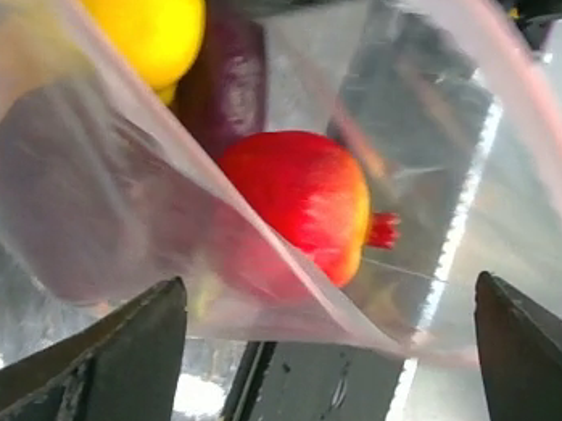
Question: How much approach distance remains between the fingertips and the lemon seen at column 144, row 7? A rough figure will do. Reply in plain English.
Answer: Only counting the approach direction, the lemon seen at column 144, row 7 is forward of the fingertip plane by 0.14 m.

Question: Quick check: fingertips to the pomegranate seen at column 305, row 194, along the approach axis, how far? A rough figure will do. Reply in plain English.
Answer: Measured along the approach axis, the fingertips are short of the pomegranate seen at column 305, row 194 by 0.08 m.

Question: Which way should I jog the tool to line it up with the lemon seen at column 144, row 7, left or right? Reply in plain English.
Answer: Compared with the jaws, the lemon seen at column 144, row 7 is off to the left.

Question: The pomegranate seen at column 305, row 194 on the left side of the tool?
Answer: Yes

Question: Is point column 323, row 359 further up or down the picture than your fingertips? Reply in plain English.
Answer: In the picture, point column 323, row 359 appears further down.

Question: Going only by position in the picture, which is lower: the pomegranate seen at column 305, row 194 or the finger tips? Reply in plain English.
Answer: In the picture, the finger tips appear lower than the pomegranate seen at column 305, row 194.

